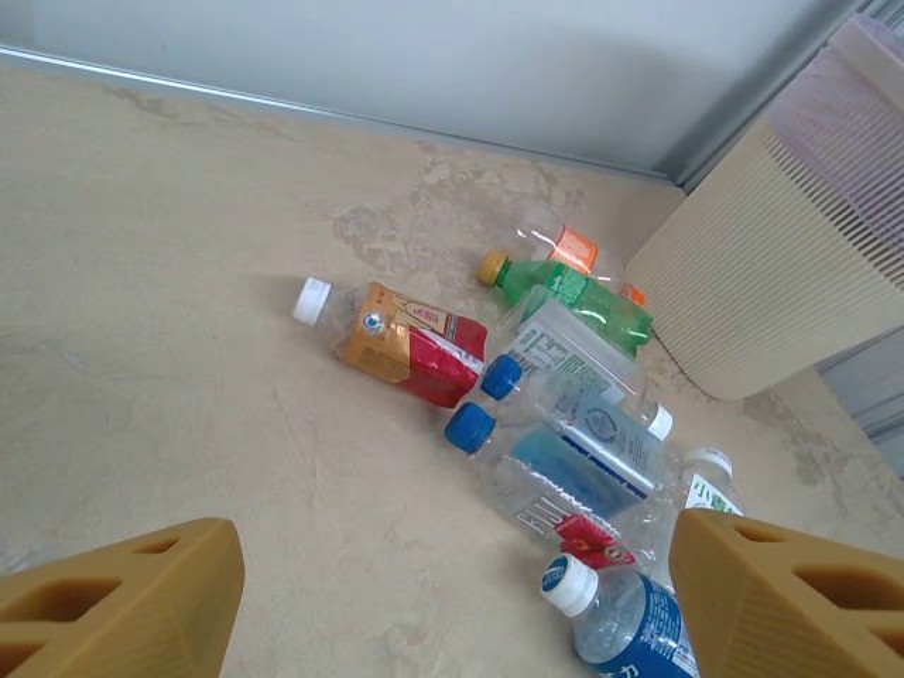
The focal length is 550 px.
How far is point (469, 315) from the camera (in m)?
0.481
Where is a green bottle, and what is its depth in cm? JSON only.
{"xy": [613, 317], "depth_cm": 48.2}
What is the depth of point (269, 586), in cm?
28.6
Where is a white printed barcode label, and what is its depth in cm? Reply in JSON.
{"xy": [704, 495], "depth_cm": 42.5}
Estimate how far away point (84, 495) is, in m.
0.271
